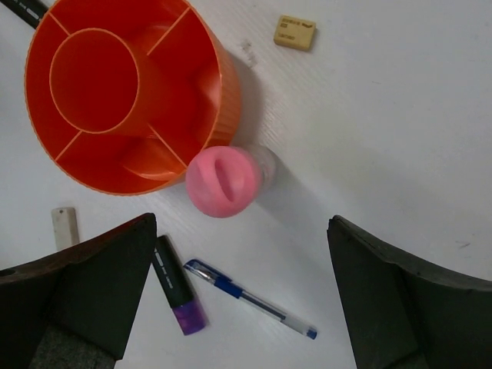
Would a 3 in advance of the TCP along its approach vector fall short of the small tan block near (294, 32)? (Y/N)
Y

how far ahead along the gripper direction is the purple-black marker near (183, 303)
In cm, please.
2.1 cm.

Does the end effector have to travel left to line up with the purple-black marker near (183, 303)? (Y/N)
Y

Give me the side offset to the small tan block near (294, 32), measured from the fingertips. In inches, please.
For the small tan block near (294, 32): 1.6 in right.

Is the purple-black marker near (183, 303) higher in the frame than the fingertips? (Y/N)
N.

